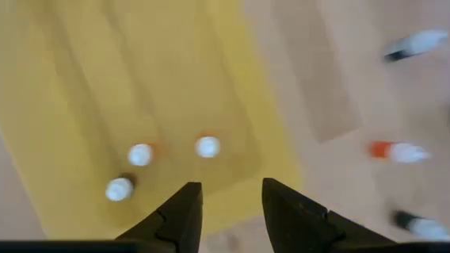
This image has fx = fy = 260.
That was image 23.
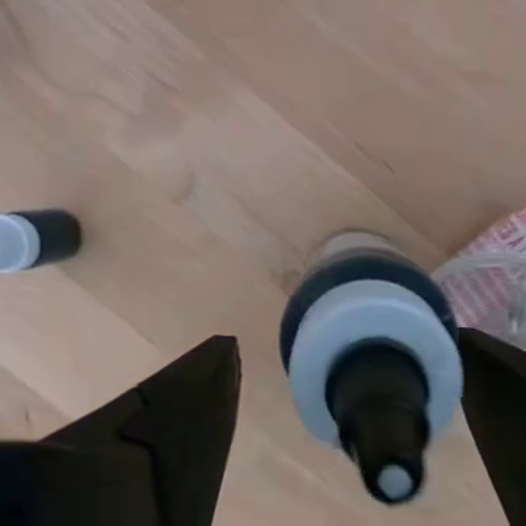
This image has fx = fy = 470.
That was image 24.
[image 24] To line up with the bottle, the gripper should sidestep left.
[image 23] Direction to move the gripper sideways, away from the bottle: left.
